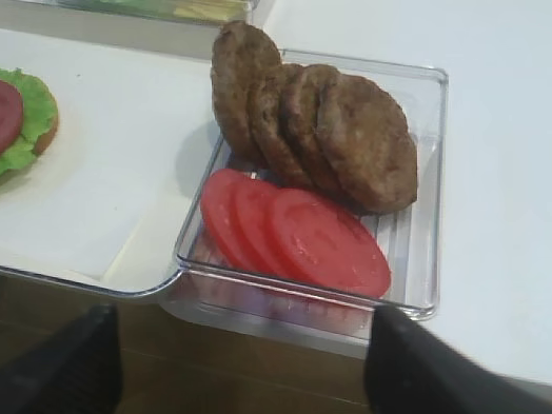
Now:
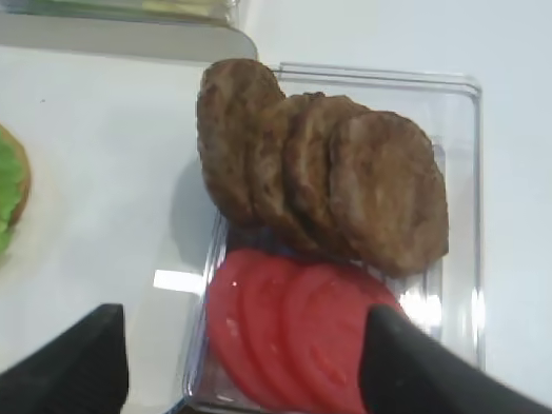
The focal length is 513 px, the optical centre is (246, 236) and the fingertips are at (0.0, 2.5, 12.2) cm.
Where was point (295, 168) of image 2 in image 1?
[290, 101]
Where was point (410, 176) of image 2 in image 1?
[386, 133]
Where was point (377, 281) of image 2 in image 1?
[353, 218]
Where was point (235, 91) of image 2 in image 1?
[246, 42]
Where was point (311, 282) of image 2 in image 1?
[295, 198]
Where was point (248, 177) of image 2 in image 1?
[249, 108]
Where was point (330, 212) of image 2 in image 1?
[316, 138]
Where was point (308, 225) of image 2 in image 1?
[296, 151]
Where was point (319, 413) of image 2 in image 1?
[296, 280]
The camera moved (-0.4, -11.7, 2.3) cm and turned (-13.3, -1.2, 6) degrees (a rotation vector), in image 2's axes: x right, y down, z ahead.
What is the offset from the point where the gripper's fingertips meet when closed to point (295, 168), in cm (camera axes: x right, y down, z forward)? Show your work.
Same point in image 1: (290, 101)
Lens distortion: small
Corrected for the turn = (290, 101) rotated by (13.3, 1.2, -6) degrees = (283, -43)
Disparity in y = -43 - 168 = -211 px
Pixels from centre = -43 - 236 = -279 px
Depth = (focal length * move down - pixels from centre * move ahead) / disparity = (513 * (-11.7) - (-279) * 2.3) / (-211) = (-6002.1 - (-641.7)) / (-211) = -5360.4 / (-211) = 25.4 cm
Right of the camera = (x - centre x) * depth / focal length = (295 - 246) * 25.4 / 513 = 2.4 cm
Down from the camera = (y - centre y) * depth / focal length = (168 - 236) * 25.4 / 513 = -3.4 cm
Offset = (right, down, depth) - fingertips = (2.4, -3.4, 25.4) - (0.0, 2.5, 12.2) = (2.4, -5.9, 13.2) cm
Between the fingers? no
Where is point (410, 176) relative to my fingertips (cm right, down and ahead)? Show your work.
Same point in image 1: (386, 133)
Lens distortion: small
Corrected for the turn = (386, 133) rotated by (13.3, 1.2, -6) degrees = (391, -17)
Disparity in y = -17 - 176 = -193 px
Pixels from centre = -17 - 236 = -253 px
Depth = (focal length * move down - pixels from centre * move ahead) / disparity = (513 * (-11.7) - (-253) * 2.3) / (-193) = (-6002.1 - (-581.9)) / (-193) = -5420.2 / (-193) = 28.1 cm
Right of the camera = (x - centre x) * depth / focal length = (410 - 246) * 28.1 / 513 = 9.0 cm
Down from the camera = (y - centre y) * depth / focal length = (176 - 236) * 28.1 / 513 = -3.3 cm
Offset = (right, down, depth) - fingertips = (9.0, -3.3, 28.1) - (0.0, 2.5, 12.2) = (9.0, -5.8, 15.9) cm
Between the fingers? no
